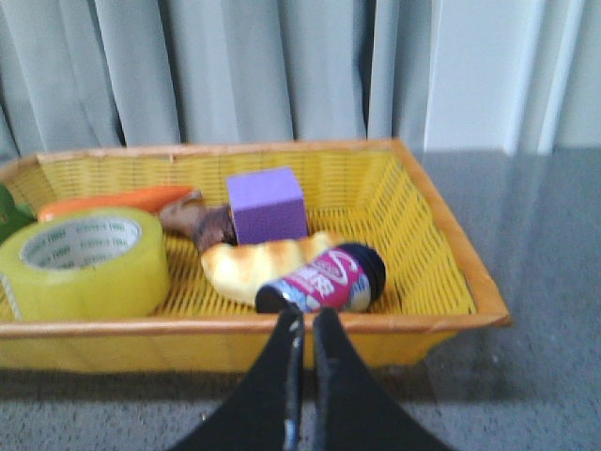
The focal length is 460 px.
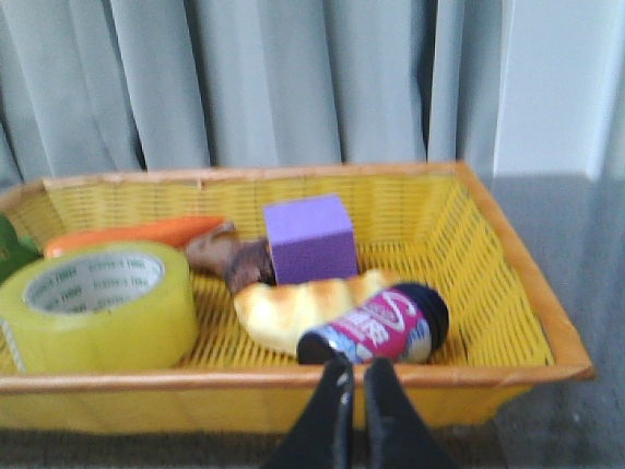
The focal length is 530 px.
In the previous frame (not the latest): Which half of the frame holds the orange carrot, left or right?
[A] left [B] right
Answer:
A
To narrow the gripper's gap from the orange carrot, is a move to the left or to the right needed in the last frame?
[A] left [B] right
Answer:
A
